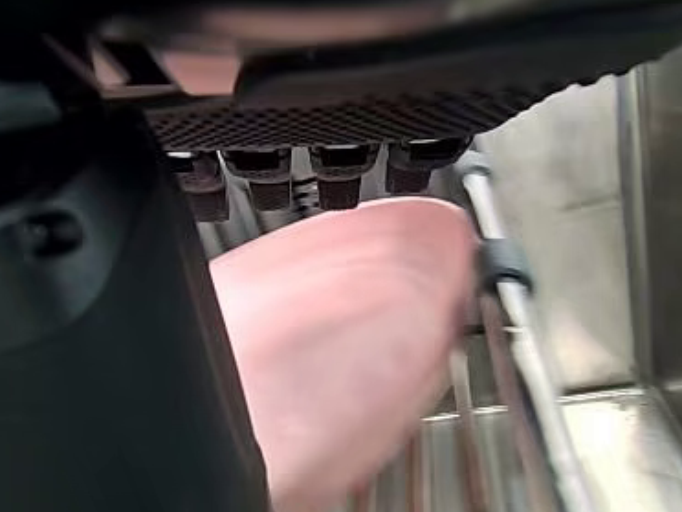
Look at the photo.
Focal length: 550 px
- For this image, determine the depth of pixel (400,127).
A: 47 millimetres
B: 79 millimetres
- B
- I'd like the distance from the camera to pixel (290,92).
A: 99 millimetres
B: 62 millimetres
- B
- Can you tell how far pixel (501,103) is from the camera?
A: 71 millimetres
B: 36 millimetres
C: 18 millimetres
D: 9 millimetres
- A
